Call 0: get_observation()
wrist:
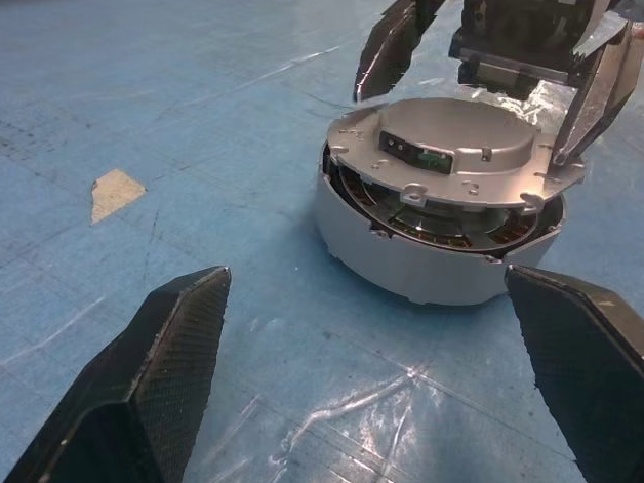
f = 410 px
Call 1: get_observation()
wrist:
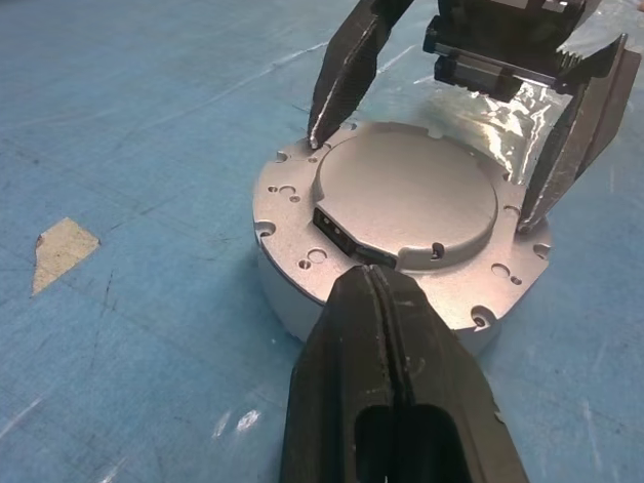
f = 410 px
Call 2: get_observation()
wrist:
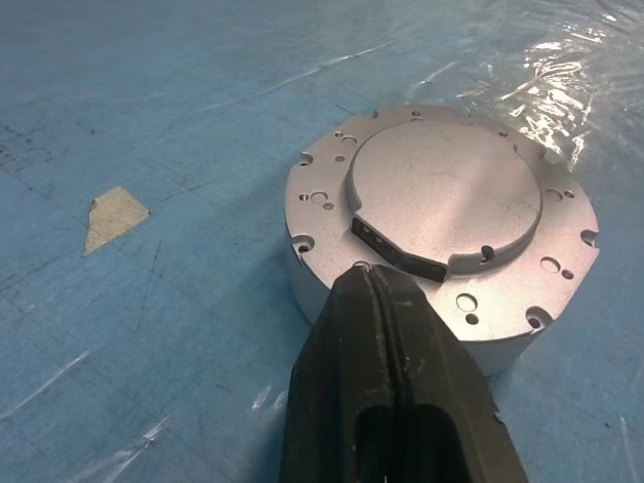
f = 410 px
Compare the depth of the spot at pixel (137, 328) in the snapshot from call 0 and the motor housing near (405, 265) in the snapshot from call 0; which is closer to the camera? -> the spot at pixel (137, 328) in the snapshot from call 0
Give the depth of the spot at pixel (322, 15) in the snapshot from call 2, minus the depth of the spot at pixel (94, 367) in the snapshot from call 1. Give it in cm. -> 24.9 cm
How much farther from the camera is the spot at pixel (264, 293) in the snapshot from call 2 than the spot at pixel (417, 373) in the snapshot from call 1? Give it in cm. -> 7.8 cm
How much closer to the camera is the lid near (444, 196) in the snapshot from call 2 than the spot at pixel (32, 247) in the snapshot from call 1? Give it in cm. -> 3.7 cm
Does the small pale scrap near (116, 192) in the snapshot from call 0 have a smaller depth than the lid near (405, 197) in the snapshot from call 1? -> nope
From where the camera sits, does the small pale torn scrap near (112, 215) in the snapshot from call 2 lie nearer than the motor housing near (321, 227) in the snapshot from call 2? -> nope
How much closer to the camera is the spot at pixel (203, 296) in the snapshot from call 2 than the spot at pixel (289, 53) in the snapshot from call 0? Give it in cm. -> 19.3 cm
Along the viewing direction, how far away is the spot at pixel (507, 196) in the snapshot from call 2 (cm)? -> around 11.7 cm
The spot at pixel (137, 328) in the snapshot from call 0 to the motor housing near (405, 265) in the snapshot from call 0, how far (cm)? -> around 8.4 cm
